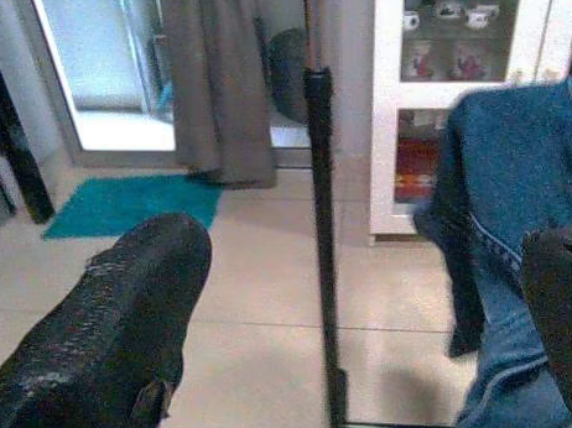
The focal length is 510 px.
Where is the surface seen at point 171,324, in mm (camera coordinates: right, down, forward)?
(-18, 18, 81)

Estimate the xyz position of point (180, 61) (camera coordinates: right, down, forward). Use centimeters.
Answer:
(-27.4, -39.7, 132.1)

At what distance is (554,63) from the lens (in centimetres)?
97.0

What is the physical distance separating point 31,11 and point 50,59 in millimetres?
138

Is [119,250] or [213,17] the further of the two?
[213,17]

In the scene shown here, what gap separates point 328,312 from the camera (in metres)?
0.697

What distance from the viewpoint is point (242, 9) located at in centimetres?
125.5

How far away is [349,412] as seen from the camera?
0.918 meters

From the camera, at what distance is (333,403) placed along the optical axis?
78.9 centimetres

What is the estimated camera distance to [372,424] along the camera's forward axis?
2.942ft

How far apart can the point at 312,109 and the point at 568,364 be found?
46.6 centimetres

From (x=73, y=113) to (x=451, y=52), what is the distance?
1.178 metres

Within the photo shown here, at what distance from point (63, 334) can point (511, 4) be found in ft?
3.635

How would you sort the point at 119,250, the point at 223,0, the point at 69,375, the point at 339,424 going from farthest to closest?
the point at 223,0, the point at 339,424, the point at 119,250, the point at 69,375

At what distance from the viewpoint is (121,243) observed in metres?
0.084

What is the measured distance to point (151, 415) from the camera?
0.242ft

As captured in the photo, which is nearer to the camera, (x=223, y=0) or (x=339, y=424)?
(x=339, y=424)

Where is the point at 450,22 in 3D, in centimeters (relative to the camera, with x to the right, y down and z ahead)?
(35.2, -41.0, 104.4)

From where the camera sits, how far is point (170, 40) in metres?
1.310

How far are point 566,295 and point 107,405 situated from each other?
72 mm

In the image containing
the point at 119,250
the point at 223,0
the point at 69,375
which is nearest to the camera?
the point at 69,375

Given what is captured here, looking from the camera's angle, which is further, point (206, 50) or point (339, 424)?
point (206, 50)

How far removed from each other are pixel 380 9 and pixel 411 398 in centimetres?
76.9
